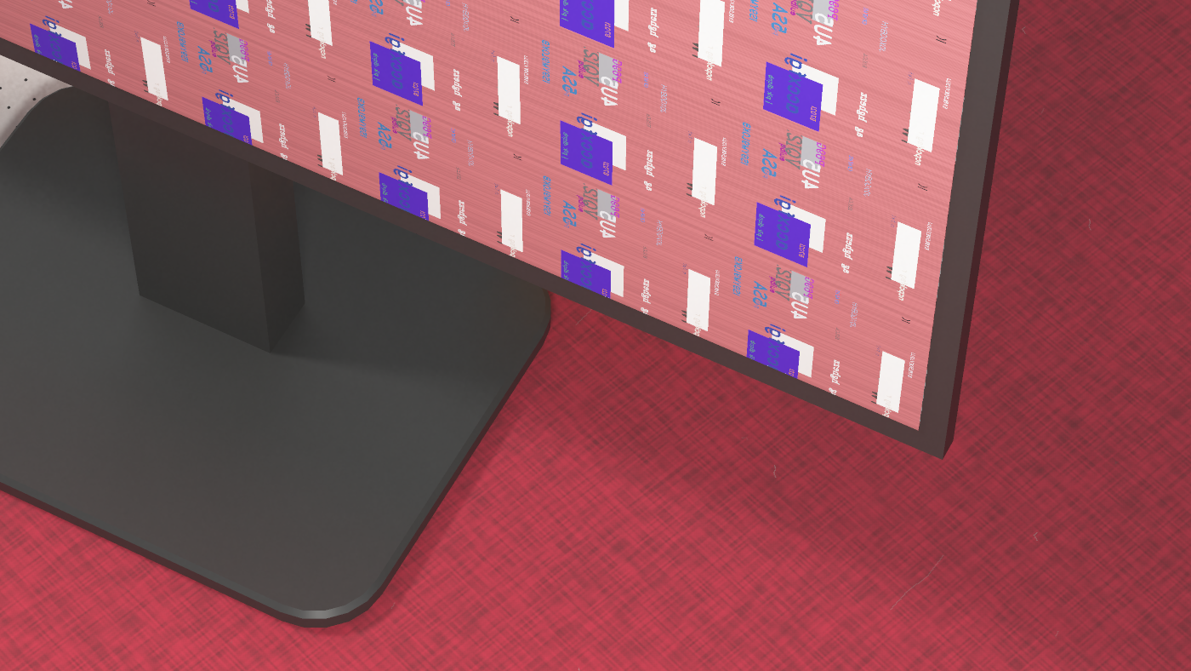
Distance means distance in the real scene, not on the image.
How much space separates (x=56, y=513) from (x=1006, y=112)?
391mm

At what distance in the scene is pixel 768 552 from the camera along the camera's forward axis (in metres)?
1.323

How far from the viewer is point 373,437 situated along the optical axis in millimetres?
1337

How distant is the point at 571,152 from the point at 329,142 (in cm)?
10.0

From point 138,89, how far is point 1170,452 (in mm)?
390

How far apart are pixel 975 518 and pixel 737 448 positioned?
88 mm

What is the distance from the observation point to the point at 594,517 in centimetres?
133.0

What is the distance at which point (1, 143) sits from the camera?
1.424 m

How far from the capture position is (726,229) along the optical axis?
3.741ft

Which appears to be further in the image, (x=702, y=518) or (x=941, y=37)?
(x=702, y=518)

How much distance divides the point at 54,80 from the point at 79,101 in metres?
0.024

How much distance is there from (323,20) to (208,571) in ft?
0.773

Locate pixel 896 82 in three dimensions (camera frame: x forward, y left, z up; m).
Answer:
(1.046, -0.083, 0.070)

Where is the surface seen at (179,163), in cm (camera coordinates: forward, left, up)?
(128.7, 14.2, 5.8)

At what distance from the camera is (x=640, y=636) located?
1.303 meters

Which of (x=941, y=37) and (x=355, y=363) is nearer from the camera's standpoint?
(x=941, y=37)

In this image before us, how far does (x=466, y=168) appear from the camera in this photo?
1184 mm

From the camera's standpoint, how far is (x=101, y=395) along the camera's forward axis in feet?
4.418

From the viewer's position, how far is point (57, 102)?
142.2cm

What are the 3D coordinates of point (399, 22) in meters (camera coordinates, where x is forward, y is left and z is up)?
(1.141, 0.059, 0.095)

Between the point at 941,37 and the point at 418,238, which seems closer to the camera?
the point at 941,37
